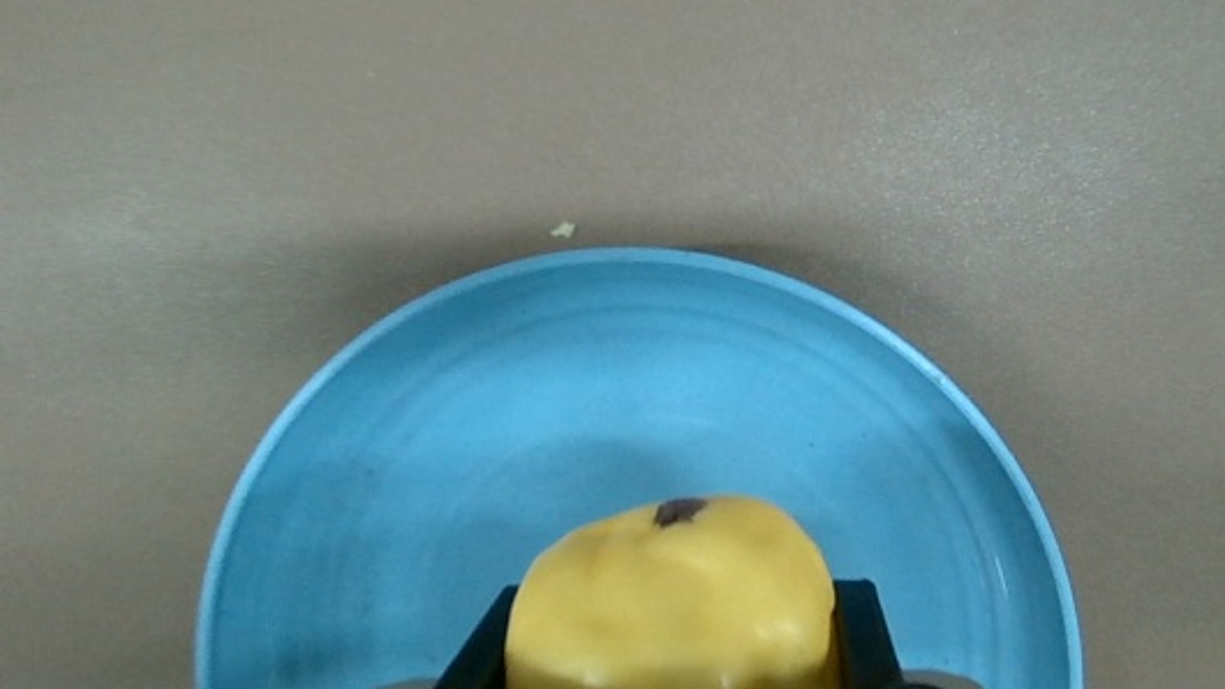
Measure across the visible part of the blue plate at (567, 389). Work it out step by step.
Physical span ≈ 17.2 cm
Edge pixels: (233, 501), (1030, 486)
Apparent span = √((1030 - 233)² + (501 - 486)²) = 797 px
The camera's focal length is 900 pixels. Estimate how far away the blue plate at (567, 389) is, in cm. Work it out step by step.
Depth = focal length × physical span / apparent span = 900 × 17.2 / 797 = 19.4 cm
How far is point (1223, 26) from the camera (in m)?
0.203
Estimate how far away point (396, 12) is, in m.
0.212
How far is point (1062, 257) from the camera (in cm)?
20.8
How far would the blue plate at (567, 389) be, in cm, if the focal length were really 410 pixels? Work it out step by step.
Depth = focal length × physical span / apparent span = 410 × 17.2 / 797 = 8.8 cm
